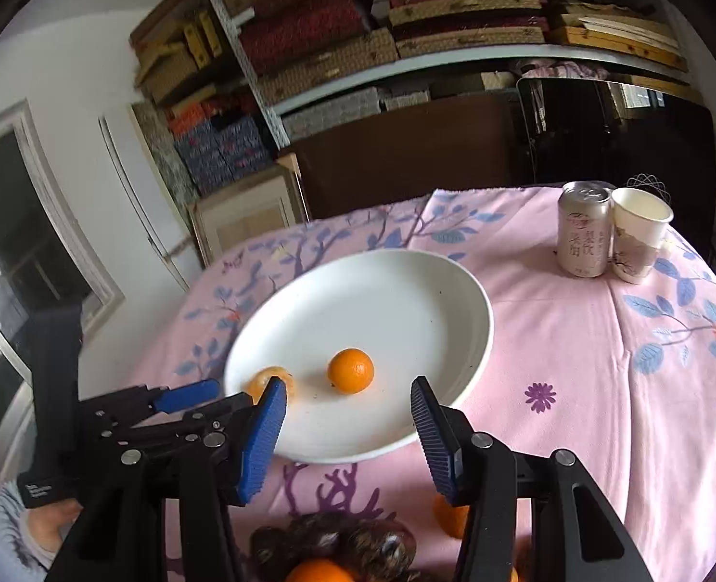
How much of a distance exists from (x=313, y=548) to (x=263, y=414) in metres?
0.108

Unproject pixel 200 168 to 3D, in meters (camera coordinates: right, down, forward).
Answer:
(-0.808, -0.647, 1.290)

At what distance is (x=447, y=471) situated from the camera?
0.231 ft

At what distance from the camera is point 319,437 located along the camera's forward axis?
0.211 metres

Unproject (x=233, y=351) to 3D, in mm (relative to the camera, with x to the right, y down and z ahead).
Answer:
(-131, 63, 288)

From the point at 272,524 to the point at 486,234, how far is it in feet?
1.306

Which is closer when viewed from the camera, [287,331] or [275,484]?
[275,484]

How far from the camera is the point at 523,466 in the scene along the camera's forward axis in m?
0.068

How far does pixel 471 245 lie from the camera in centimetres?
35.7

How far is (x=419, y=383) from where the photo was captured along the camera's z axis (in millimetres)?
113

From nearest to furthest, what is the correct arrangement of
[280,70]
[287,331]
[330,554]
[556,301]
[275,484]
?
[330,554], [275,484], [556,301], [287,331], [280,70]

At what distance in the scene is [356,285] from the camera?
1.161 ft

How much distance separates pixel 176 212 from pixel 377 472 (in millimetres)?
1548

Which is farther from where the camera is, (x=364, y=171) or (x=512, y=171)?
(x=364, y=171)

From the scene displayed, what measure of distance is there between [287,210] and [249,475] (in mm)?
1175

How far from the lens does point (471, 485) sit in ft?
0.209

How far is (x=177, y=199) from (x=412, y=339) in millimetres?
1504

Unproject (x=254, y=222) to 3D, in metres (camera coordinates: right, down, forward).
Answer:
(-0.448, -0.304, 1.214)

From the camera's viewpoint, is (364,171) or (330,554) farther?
(364,171)

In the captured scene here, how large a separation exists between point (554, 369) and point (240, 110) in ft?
5.099

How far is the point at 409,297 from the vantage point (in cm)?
31.5

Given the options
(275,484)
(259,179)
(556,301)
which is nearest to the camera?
(275,484)

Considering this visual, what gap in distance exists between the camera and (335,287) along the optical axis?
0.359m
